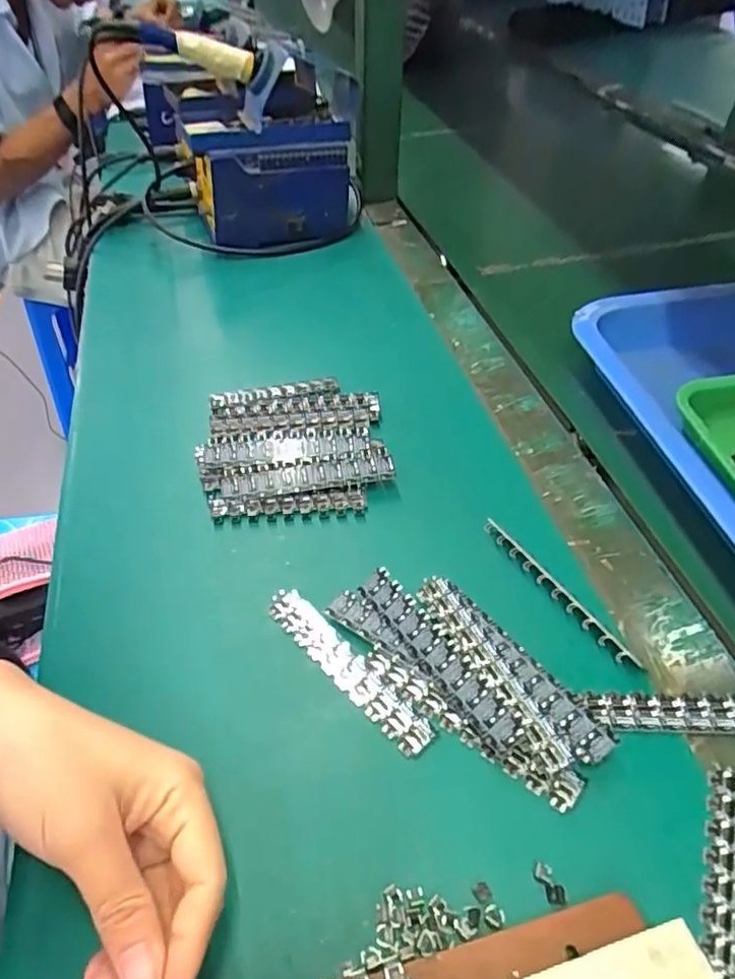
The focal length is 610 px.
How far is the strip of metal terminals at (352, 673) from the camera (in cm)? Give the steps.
Endpoints: (273, 596), (426, 748)
True size ≈ 11.0 cm
Apparent size = √((426 − 273)² + (748 − 596)²) = 216 px
Depth = focal length × true size / apparent size = 610 × 11.0 / 216 = 31.1 cm
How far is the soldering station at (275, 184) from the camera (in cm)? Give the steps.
Endpoints: (179, 135), (351, 135)
True size ≈ 18.0 cm
Apparent size = 351 − 179 = 172 px
Depth = focal length × true size / apparent size = 610 × 18.0 / 172 = 63.8 cm
